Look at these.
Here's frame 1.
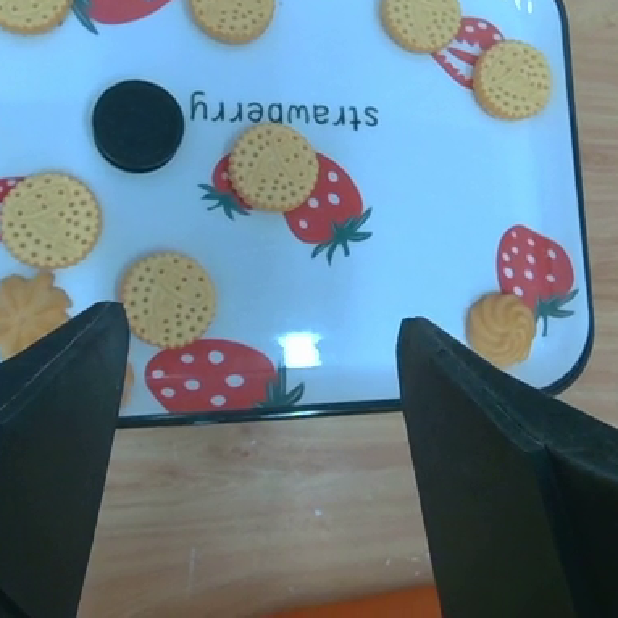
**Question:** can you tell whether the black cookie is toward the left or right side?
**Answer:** left

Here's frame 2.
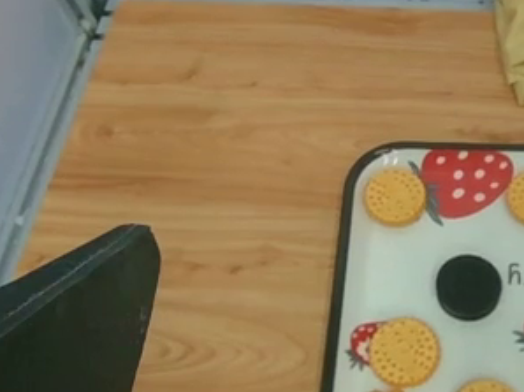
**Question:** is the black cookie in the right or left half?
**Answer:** right

